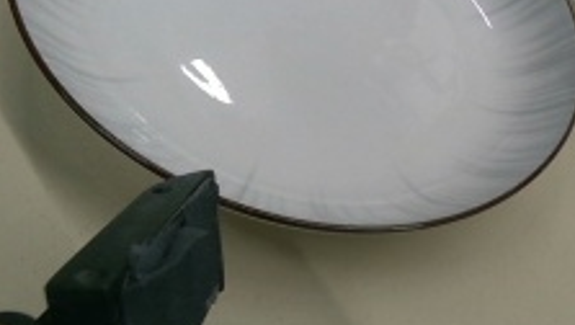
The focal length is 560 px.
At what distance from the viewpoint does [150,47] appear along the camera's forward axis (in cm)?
19.4

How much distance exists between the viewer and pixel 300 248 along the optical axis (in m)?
0.166

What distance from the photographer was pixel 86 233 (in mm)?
161

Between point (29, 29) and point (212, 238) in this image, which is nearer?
point (212, 238)

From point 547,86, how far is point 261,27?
10.4 centimetres

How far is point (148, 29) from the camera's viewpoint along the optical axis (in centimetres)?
19.7

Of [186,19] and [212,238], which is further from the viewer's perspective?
[186,19]

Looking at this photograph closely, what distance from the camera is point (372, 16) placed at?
21.9 cm

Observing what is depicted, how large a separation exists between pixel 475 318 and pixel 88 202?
0.117 metres

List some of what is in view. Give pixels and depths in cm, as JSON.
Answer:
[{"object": "plate", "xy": [297, 29], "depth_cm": 20.9}]

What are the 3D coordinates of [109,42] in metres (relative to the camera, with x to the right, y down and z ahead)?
(-0.054, -0.037, 0.186)

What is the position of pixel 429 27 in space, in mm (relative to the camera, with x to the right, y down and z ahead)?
(57, -54, 220)

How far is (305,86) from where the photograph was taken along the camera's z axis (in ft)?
0.644

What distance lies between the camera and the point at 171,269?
78 mm

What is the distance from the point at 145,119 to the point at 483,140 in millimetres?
110

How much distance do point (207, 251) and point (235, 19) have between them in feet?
0.440

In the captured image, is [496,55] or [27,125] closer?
[27,125]

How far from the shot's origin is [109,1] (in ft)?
0.631
